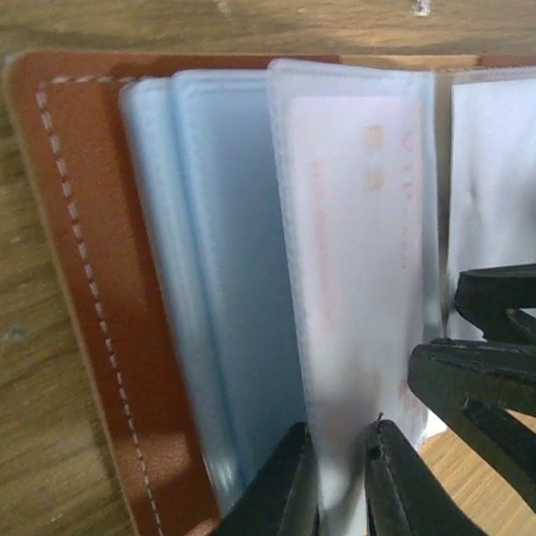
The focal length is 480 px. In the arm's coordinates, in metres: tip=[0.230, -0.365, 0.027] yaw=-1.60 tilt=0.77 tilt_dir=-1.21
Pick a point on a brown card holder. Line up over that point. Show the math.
Brown card holder: at (64, 93)
Where the gripper would land: (344, 451)
Error right in the picture ≈ -0.040 m
Error up in the picture ≈ 0.066 m
Picture right, in the arm's axes = (cos(yaw), sin(yaw)) = (cos(-1.60), sin(-1.60)) = (-0.029, -1.000)
Picture up, in the arm's axes = (-sin(yaw), cos(yaw)) = (1.000, -0.029)
Move = error right * picture right + error up * picture up = -0.040 * (-0.029, -1.000) + 0.066 * (1.000, -0.029) = (0.067, 0.038) m
Goal = tip + move = (0.230, -0.365) + (0.067, 0.038) = (0.297, -0.327) m
Distance to move = sqrt(0.067^2 + 0.038^2) = 0.077 m
Lined up to begin with (within 0.02 m)? 0.077 >= 0.02, so no
